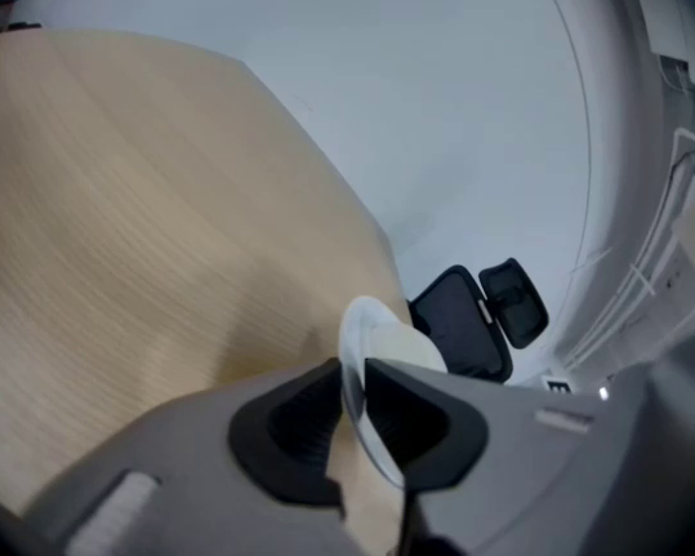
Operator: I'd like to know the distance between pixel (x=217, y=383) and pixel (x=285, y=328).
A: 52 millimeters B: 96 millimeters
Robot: B: 96 millimeters
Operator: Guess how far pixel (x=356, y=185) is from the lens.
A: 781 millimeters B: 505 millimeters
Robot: A: 781 millimeters
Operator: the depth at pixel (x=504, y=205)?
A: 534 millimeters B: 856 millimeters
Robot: B: 856 millimeters
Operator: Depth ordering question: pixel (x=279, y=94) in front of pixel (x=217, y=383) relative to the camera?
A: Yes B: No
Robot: B: No
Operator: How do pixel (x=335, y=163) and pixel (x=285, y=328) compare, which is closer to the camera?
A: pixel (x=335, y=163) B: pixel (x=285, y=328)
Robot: B: pixel (x=285, y=328)
